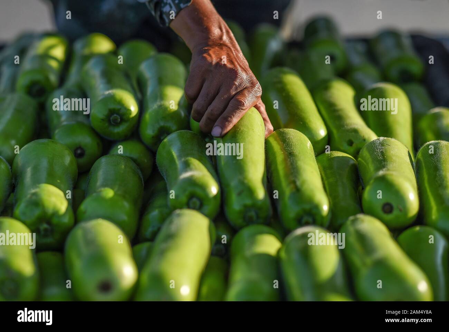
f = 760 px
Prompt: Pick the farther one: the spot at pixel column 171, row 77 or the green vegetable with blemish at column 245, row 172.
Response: That's the spot at pixel column 171, row 77.

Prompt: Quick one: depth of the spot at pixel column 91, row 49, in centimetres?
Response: 136.1 cm, roughly.

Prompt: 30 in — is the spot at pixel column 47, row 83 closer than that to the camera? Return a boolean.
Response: False

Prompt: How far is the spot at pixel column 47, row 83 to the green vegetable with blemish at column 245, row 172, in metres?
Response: That's roughly 0.461 m.

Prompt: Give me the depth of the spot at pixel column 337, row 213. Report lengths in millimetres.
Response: That's 966 mm.

